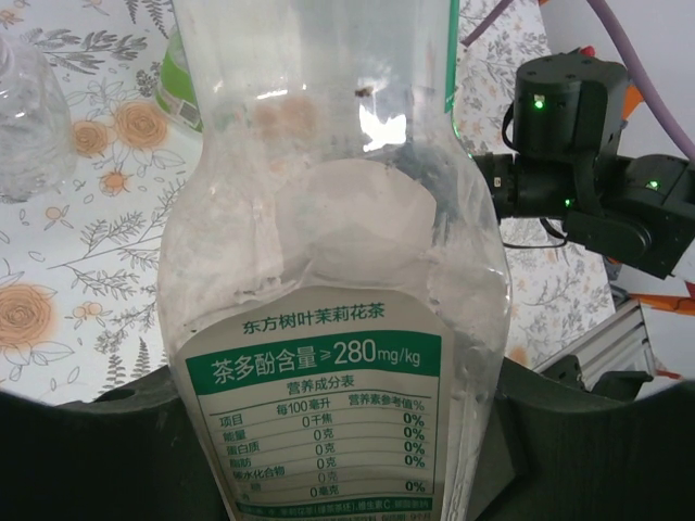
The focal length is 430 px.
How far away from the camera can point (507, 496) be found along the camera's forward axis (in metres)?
0.068

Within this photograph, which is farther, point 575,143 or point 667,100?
point 667,100

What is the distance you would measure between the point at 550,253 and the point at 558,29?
0.398 m

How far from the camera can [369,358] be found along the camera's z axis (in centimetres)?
6.8

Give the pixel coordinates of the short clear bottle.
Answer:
(24, 119)

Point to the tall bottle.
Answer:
(326, 271)

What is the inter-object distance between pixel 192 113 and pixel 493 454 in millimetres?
325

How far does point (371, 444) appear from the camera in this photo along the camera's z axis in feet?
0.236

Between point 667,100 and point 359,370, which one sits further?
point 667,100

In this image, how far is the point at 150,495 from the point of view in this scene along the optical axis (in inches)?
2.46

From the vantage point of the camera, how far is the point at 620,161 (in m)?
0.333

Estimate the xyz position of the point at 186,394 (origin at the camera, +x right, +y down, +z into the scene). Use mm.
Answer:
(-27, 23, 72)

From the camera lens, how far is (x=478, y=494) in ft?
0.257

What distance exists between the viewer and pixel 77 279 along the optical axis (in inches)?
12.57

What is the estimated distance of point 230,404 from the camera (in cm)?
7.0

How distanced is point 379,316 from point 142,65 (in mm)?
380

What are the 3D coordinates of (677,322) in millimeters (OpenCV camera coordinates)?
(544, 100, 687)

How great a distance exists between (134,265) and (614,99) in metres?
0.374

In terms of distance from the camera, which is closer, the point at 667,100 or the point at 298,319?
the point at 298,319
